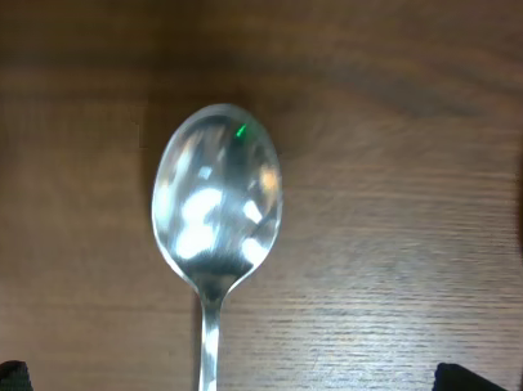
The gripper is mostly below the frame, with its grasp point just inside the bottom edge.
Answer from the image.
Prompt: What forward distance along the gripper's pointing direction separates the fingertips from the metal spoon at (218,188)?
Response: The metal spoon at (218,188) is 0.045 meters ahead.

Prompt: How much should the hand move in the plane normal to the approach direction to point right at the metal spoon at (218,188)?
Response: Move the gripper 0.003 meters to the left and 0.031 meters up.

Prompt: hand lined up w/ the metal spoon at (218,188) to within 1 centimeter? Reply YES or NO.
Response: NO

